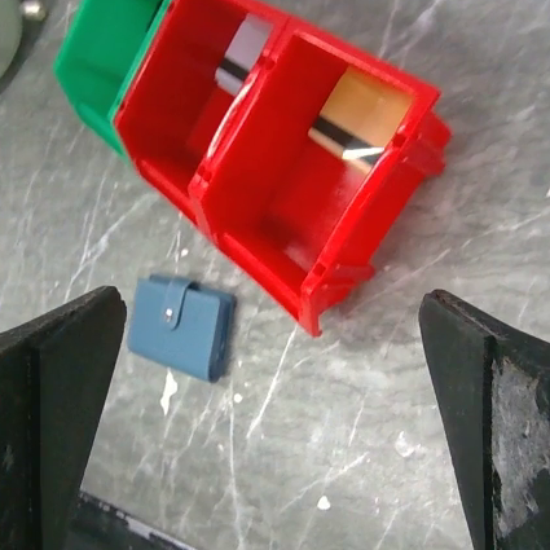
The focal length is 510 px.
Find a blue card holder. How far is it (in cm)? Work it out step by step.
Position in the image: (181, 317)
Edge pixels: (173, 366), (190, 281)
Apparent size = √((190 - 173)² + (366 - 281)²) = 87 px
Physical size ≈ 7.6 cm
Distance = focal length · physical size / apparent size = 510 · 7.6 / 87 = 44.6 cm
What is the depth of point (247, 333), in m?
0.429
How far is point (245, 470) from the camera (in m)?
0.418
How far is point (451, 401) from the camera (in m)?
0.121
